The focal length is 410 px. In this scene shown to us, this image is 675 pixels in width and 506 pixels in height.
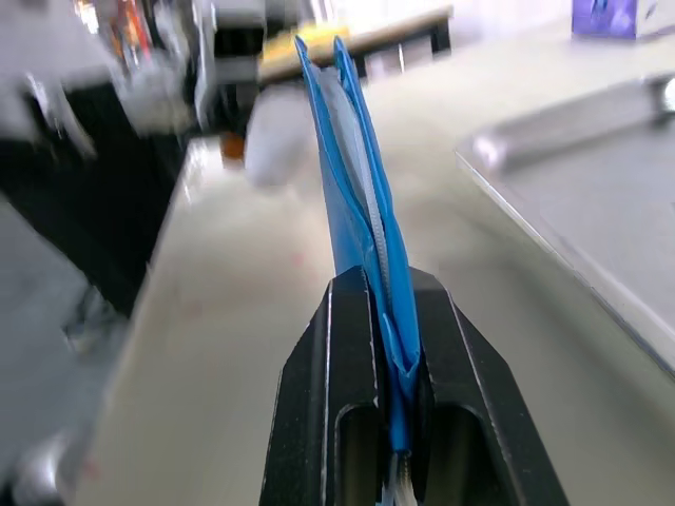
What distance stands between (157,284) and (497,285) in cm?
25.0

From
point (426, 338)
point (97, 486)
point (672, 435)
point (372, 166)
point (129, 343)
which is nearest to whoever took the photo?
point (426, 338)

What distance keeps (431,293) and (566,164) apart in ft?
0.96

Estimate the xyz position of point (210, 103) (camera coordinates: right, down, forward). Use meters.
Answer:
(-0.092, -0.106, 0.302)

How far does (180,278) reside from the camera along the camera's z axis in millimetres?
323

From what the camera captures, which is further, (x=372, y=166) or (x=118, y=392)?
(x=118, y=392)

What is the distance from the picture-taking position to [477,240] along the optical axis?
0.845 ft

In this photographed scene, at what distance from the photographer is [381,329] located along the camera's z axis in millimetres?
69

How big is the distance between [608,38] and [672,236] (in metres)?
0.47

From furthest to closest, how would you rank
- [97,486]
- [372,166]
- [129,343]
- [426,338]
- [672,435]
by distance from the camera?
[129,343] → [97,486] → [672,435] → [372,166] → [426,338]

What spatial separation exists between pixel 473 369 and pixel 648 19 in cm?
62.4

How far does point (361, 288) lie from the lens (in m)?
0.08

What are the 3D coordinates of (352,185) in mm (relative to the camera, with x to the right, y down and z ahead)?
(4, -16, 102)

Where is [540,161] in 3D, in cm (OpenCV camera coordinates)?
(16.1, -6.8, 32.3)

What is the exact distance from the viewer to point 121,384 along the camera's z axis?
238 millimetres

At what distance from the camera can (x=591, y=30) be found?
0.57m

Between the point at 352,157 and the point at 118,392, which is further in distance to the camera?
the point at 118,392

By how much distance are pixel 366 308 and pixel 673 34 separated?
633 millimetres

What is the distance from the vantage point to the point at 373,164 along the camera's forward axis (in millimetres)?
92

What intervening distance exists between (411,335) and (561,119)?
0.33 metres

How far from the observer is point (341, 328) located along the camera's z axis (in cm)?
6.7

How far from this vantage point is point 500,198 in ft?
0.87
